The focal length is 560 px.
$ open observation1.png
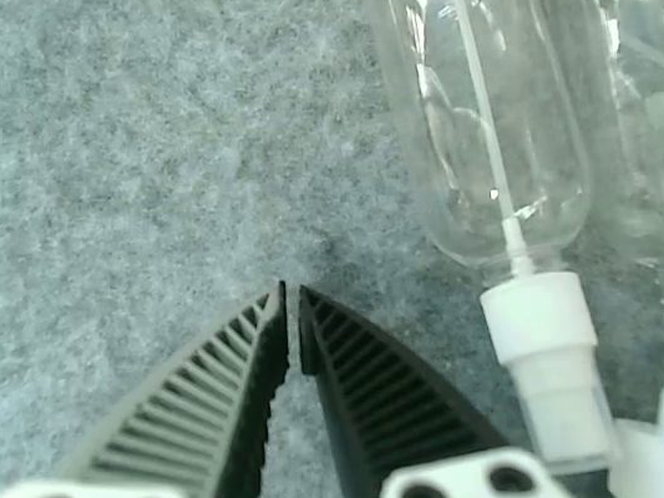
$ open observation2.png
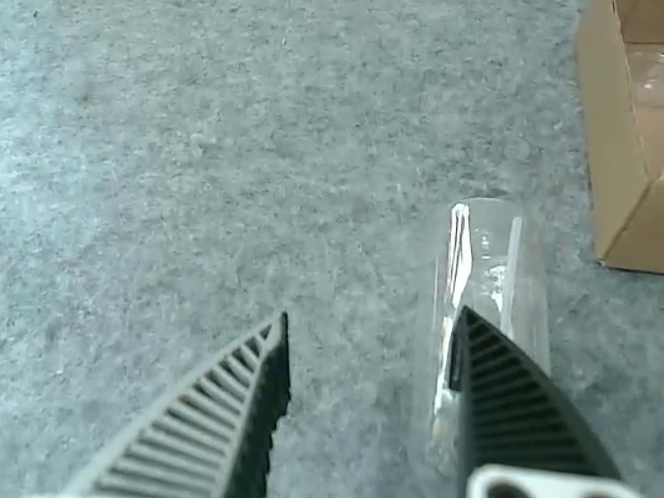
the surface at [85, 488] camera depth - 8 cm
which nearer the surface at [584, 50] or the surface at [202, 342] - the surface at [202, 342]
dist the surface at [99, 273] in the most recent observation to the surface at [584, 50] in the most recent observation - 24 cm
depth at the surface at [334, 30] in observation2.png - 27 cm
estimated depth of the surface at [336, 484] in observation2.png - 17 cm
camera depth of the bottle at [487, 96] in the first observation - 15 cm
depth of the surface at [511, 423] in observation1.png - 15 cm
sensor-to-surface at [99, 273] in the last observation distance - 22 cm
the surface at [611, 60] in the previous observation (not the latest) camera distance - 15 cm
